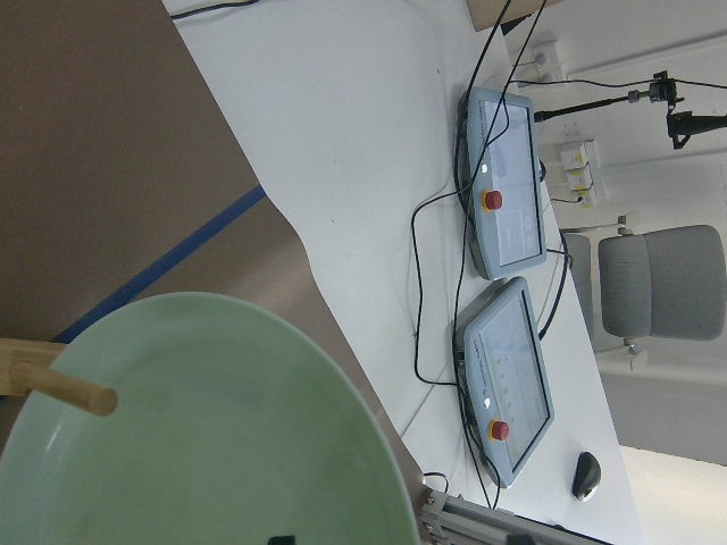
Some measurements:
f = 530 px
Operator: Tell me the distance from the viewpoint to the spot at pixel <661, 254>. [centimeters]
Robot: Its depth is about 214.7 cm.
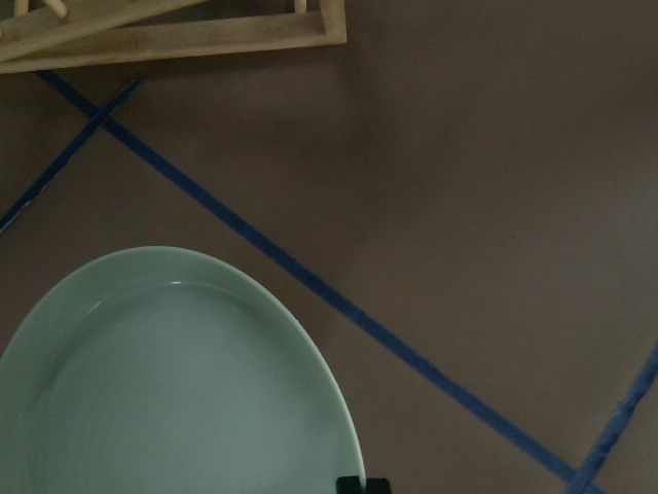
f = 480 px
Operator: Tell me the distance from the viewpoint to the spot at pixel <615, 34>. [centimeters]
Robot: Its depth is about 32.3 cm.
